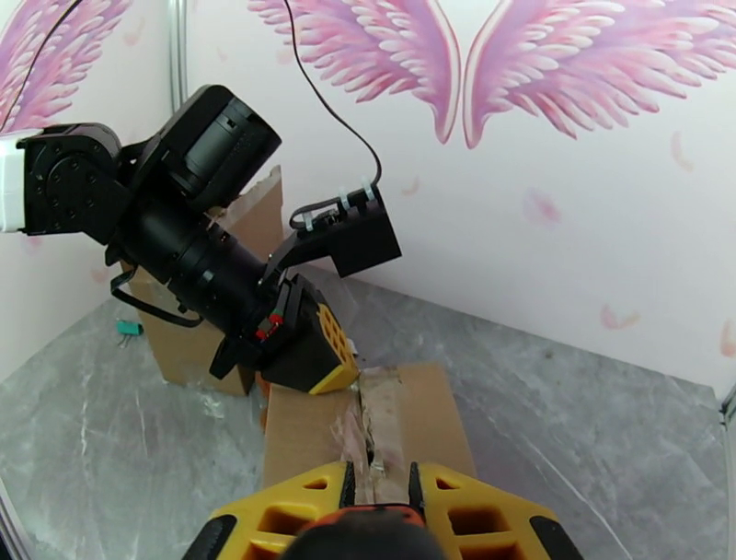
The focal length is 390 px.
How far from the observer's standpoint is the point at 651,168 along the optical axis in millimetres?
391

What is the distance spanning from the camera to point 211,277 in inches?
8.65

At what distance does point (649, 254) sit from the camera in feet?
1.441

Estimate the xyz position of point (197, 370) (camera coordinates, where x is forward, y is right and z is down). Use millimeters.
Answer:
(439, -229, 111)

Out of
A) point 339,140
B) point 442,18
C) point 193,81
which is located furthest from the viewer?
point 193,81

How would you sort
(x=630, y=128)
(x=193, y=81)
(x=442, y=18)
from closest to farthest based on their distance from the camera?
(x=630, y=128), (x=442, y=18), (x=193, y=81)

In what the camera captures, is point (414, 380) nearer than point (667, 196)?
Yes

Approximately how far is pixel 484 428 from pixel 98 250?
721 mm

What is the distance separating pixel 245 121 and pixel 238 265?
3.50 inches

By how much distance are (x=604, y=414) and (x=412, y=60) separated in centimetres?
55.6

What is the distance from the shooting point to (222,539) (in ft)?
0.170

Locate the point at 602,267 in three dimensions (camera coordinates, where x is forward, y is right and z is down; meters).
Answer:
(0.484, 0.317, -0.021)

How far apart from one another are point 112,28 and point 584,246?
3.033 ft

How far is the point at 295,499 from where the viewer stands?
0.228 feet

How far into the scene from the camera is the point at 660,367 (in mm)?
489

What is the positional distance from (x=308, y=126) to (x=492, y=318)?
43.5 cm

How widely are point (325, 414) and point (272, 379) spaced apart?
45mm

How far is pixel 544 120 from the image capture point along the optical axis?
17.25 inches

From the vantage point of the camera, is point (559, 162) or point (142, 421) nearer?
point (142, 421)

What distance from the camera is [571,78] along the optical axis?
39.3 cm

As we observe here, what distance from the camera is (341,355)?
0.889ft

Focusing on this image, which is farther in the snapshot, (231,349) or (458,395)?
(458,395)

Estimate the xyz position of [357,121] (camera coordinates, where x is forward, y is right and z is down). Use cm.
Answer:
(56.1, -3.4, -24.8)
